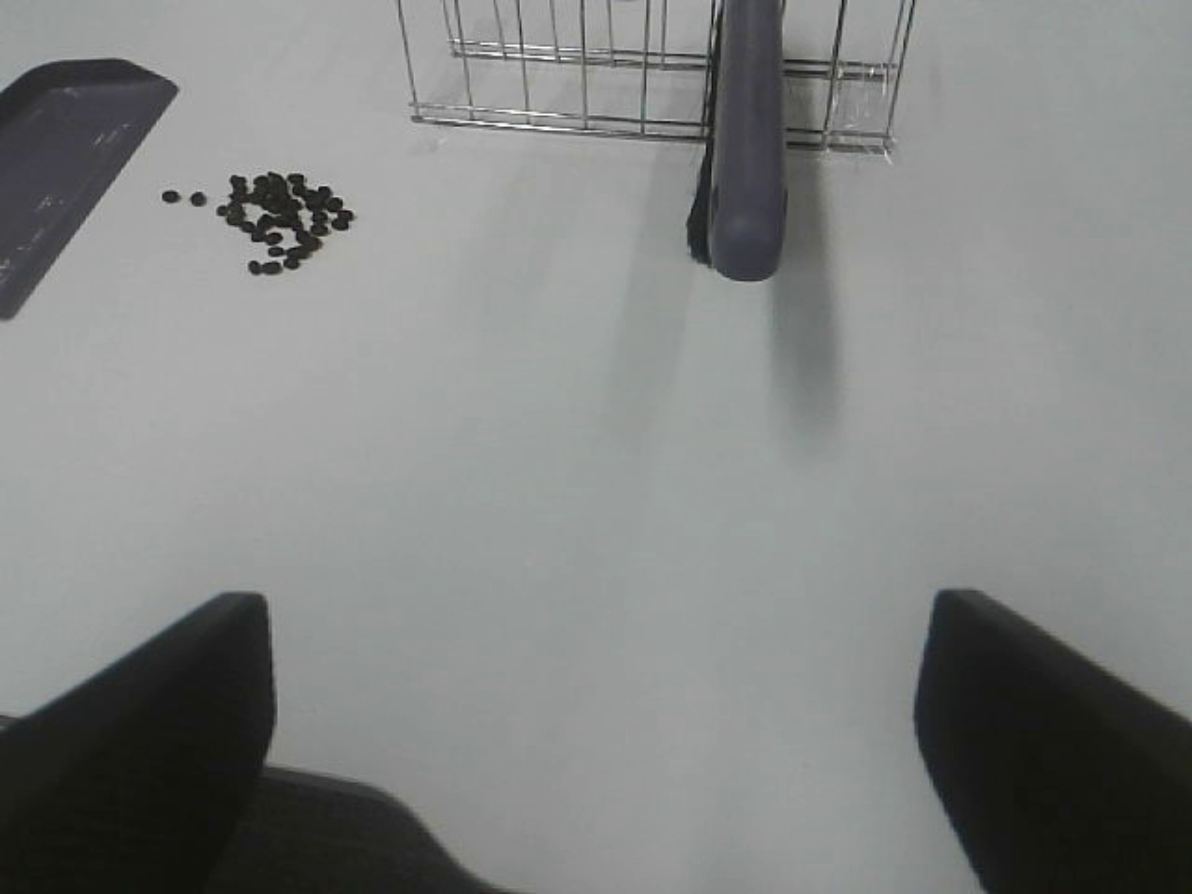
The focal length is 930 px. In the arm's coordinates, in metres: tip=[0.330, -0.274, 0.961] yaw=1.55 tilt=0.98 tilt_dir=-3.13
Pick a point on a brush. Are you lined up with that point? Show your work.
Brush: pixel (745, 131)
Going straight down, the gripper lands: below the image
Error right in the image ≈ 0.055 m
Error up in the image ≈ 0.242 m
Image right, in the arm's axes = (cos(yaw), sin(yaw)) = (cos(1.55), sin(1.55)) = (0.021, 1.000)
Image up, in the arm's axes = (-sin(yaw), cos(yaw)) = (-1.000, 0.021)
Move = error right × image right + error up × image up = 0.055 × (0.021, 1.000) + 0.242 × (-1.000, 0.021) = (-0.241, 0.060) m
Target = tip + move = (0.330, -0.274) + (-0.241, 0.060) = (0.089, -0.214) m
Distance to move = √((-0.241)² + 0.060²) = 0.248 m
Lined up (within 0.02 m)? 0.248 ≥ 0.02, so no
